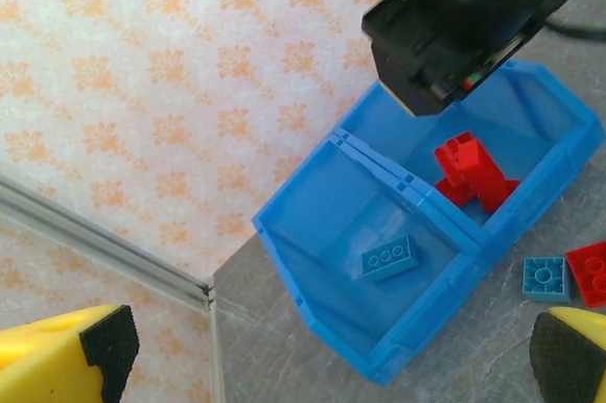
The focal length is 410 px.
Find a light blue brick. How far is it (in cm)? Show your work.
Position in the image: (395, 256)
Edges: (381, 245), (394, 275)
Apparent size = √((394 − 381)² + (275 − 245)²) = 33 px
Physical size ≈ 3.7 cm
Distance = focal length × physical size / apparent size = 410 × 3.7 / 33 = 46.0 cm
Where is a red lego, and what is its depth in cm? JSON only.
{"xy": [598, 271], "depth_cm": 31.5}
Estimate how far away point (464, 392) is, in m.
0.348
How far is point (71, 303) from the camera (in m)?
0.557
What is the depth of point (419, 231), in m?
0.477
